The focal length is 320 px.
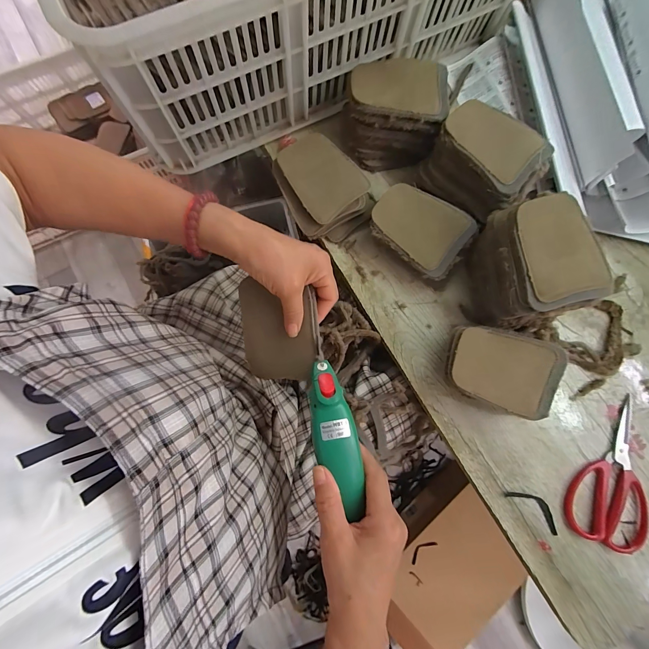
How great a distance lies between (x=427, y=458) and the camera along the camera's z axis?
93.4 cm

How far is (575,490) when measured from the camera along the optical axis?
1.360ft

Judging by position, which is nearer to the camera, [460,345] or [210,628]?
[210,628]

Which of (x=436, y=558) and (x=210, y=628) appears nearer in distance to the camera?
(x=210, y=628)

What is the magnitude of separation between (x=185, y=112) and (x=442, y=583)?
3.554 ft

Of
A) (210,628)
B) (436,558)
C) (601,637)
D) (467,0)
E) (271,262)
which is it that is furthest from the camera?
(436,558)

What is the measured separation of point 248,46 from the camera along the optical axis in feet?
1.151

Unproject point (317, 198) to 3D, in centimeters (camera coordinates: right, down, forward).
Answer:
(-0.9, -16.6, 41.4)

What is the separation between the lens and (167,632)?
174 mm

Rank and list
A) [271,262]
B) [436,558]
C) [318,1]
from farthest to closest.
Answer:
[436,558] → [318,1] → [271,262]

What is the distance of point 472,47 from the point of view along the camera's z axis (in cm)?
52.3

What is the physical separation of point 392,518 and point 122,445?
20.8 centimetres

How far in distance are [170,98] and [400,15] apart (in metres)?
0.311

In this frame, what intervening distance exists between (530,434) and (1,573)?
51.0 cm

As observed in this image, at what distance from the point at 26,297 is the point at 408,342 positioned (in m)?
0.391

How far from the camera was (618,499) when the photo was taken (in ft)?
1.326

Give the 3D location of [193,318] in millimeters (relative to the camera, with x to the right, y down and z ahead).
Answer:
(-179, -8, 431)

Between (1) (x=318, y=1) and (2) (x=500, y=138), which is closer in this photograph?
(1) (x=318, y=1)

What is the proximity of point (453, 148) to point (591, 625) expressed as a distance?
2.017ft

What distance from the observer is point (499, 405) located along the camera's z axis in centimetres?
37.8

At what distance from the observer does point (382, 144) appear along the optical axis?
1.482ft

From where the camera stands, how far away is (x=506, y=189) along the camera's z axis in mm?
392

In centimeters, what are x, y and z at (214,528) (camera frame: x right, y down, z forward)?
(-7.4, 13.8, 21.4)
